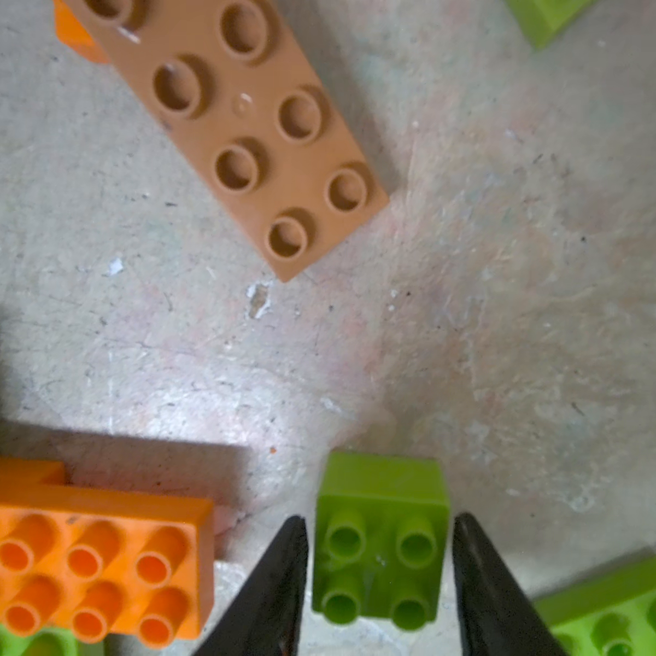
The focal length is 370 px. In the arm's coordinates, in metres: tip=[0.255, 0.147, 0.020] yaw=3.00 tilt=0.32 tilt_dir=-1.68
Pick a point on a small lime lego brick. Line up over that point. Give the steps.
Small lime lego brick: pixel (379, 568)
Spot straight below the gripper: (379, 537)
Gap right in the picture ~ 0.000 m
Gap up in the picture ~ -0.001 m
Picture right, in the arm's axes = (cos(yaw), sin(yaw)) = (cos(3.00), sin(3.00)) = (-0.990, 0.141)
Picture up, in the arm's axes = (-sin(yaw), cos(yaw)) = (-0.141, -0.990)
Move = gap right * picture right + gap up * picture up = 0.000 * (-0.990, 0.141) + (-0.001) * (-0.141, -0.990) = (0.000, 0.001) m
Target = tip + move = (0.255, 0.147) + (0.000, 0.001) = (0.255, 0.148) m
Length of the move = sqrt(0.000**2 + 0.001**2) = 0.001 m
Already lined up (within 0.02 m)? 0.001 < 0.02, so yes
